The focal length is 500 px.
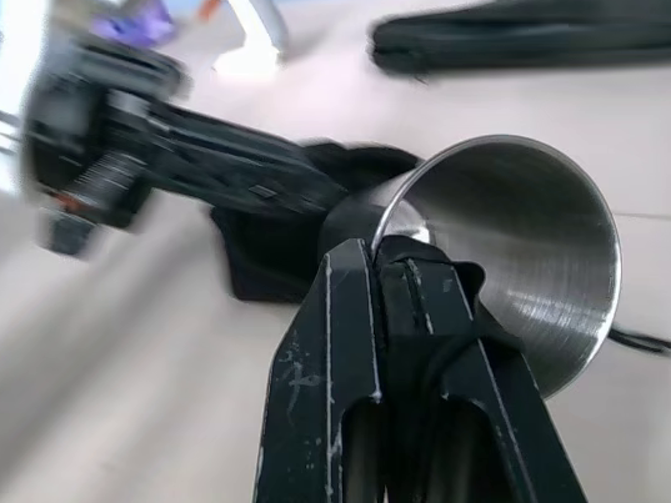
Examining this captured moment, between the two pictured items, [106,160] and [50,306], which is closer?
[106,160]

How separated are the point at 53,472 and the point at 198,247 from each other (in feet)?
0.439

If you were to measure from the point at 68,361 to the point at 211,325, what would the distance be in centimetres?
7.5

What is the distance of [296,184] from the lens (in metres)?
0.167

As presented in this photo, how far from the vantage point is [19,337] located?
0.869 feet

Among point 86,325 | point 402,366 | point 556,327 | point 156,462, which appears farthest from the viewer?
point 86,325

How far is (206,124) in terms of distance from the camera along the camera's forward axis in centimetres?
16.3

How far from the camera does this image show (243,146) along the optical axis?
16.3 cm

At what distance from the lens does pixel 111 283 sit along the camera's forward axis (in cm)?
28.4

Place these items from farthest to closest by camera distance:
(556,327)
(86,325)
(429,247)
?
(86,325) → (556,327) → (429,247)

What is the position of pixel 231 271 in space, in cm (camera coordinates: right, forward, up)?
(-4.8, 22.9, -0.9)

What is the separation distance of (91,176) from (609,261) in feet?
0.497

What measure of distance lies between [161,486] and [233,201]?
0.113 m

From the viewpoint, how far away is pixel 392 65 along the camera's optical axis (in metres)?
0.398

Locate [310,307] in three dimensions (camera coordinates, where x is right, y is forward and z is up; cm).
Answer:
(-0.4, 7.0, -0.8)

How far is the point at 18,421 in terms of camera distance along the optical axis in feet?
0.734

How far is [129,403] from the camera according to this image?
0.722 ft

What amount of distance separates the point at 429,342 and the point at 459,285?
1.3 cm

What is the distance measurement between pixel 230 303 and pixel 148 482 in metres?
0.090

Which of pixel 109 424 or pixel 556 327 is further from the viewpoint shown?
pixel 109 424

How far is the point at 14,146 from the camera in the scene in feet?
0.487

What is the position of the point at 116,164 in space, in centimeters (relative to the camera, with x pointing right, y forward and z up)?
(-7.1, 15.7, 2.8)

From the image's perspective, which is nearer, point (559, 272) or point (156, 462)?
point (559, 272)
